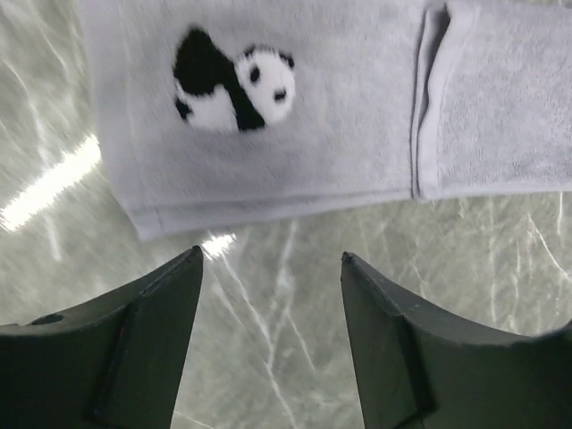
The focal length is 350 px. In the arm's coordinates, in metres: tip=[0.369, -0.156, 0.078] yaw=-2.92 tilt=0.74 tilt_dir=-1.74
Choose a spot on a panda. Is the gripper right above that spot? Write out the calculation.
Panda: pixel (243, 94)
Going straight down, the gripper lands at: (239, 223)
Error right in the image ≈ 0.003 m
Error up in the image ≈ 0.074 m
Image right, in the arm's axes = (cos(yaw), sin(yaw)) = (cos(-2.92), sin(-2.92)) = (-0.976, -0.220)
Image up, in the arm's axes = (-sin(yaw), cos(yaw)) = (0.220, -0.976)
Move = error right × image right + error up × image up = 0.003 × (-0.976, -0.220) + 0.074 × (0.220, -0.976) = (0.013, -0.073) m
Goal = tip + move = (0.369, -0.156) + (0.013, -0.073) = (0.382, -0.229) m
Distance to move = √(0.013² + (-0.073)²) = 0.074 m
Lined up (within 0.02 m)? 0.074 ≥ 0.02, so no
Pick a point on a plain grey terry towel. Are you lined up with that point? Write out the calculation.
Plain grey terry towel: pixel (493, 122)
Going straight down, the gripper lands at: (239, 223)
Error right in the image ≈ 0.192 m
Error up in the image ≈ 0.064 m
Image right, in the arm's axes = (cos(yaw), sin(yaw)) = (cos(-2.92), sin(-2.92)) = (-0.976, -0.220)
Image up, in the arm's axes = (-sin(yaw), cos(yaw)) = (0.220, -0.976)
Move = error right × image right + error up × image up = 0.192 × (-0.976, -0.220) + 0.064 × (0.220, -0.976) = (-0.173, -0.105) m
Goal = tip + move = (0.369, -0.156) + (-0.173, -0.105) = (0.196, -0.261) m
Distance to move = √((-0.173)² + (-0.105)²) = 0.202 m
Lined up (within 0.02 m)? 0.202 ≥ 0.02, so no
